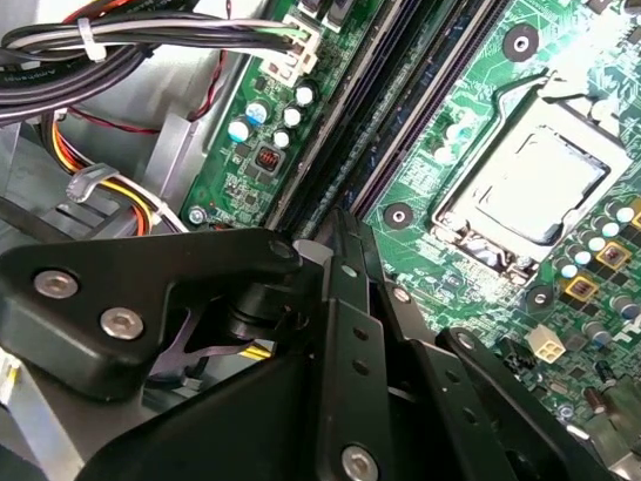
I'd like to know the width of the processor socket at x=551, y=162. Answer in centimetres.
6.5
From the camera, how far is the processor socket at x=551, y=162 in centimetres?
17.3
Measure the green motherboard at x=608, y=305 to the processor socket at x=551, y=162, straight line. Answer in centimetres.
7.8
